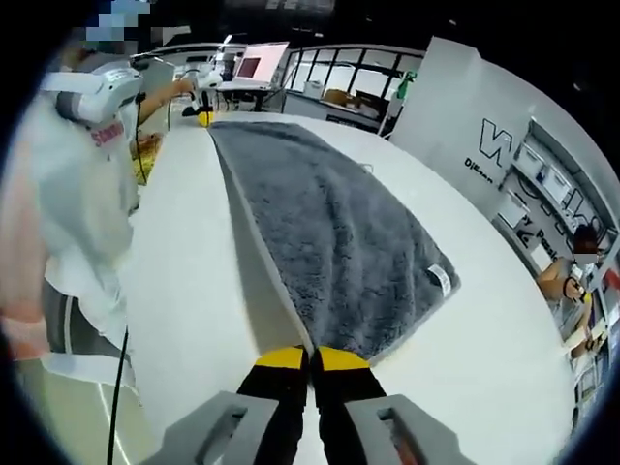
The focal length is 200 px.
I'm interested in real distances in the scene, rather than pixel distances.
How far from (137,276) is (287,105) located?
3258 mm

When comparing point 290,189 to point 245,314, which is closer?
point 245,314

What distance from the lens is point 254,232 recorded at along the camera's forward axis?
0.755 ft

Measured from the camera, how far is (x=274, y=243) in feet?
0.69

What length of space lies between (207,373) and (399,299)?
18.6 centimetres

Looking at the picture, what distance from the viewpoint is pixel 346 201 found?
11.66 inches

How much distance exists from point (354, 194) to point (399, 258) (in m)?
0.15

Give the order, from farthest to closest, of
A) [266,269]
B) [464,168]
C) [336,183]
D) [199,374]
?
1. [464,168]
2. [336,183]
3. [266,269]
4. [199,374]

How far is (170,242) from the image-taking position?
0.615ft

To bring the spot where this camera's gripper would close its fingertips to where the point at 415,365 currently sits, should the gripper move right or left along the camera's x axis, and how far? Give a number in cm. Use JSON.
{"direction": "right", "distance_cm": 9.3}

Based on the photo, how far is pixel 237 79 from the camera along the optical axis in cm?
73.9

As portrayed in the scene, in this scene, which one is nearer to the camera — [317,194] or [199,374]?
[199,374]

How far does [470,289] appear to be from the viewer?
27.5 cm

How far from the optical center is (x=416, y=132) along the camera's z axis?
230.4cm

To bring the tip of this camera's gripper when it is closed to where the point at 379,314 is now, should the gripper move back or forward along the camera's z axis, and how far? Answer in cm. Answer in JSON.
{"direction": "forward", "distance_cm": 4.5}

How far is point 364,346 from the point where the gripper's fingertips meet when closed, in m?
0.05

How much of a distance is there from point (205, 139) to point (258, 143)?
142 mm

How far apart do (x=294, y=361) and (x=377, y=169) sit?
57.3cm

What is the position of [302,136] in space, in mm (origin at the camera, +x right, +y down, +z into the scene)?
(-26, -318, 519)

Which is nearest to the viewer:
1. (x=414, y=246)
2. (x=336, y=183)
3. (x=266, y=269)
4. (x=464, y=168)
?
(x=266, y=269)

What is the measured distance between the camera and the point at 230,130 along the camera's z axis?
0.48 metres

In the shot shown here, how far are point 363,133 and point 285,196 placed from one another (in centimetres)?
99.2

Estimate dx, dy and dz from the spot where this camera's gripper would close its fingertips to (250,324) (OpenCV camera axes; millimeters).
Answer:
(-63, 9, 30)

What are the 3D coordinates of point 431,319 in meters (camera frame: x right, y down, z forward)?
(0.147, 0.088, 0.208)

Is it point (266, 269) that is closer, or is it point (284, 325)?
point (284, 325)

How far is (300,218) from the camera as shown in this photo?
0.795 ft

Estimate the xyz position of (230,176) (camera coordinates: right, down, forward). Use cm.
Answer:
(-13.7, -11.9, 30.8)
